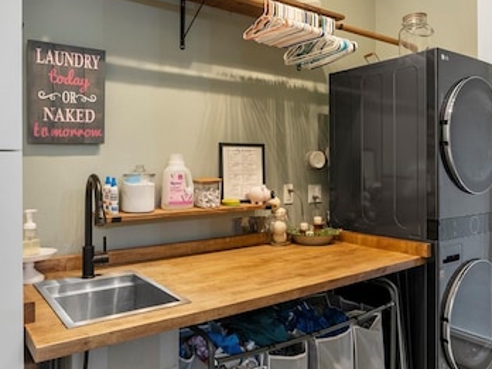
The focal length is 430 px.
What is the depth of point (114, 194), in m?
1.76
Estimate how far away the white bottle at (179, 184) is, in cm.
194.7
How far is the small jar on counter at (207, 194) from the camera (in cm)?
202.1
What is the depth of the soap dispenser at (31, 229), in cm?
150.2
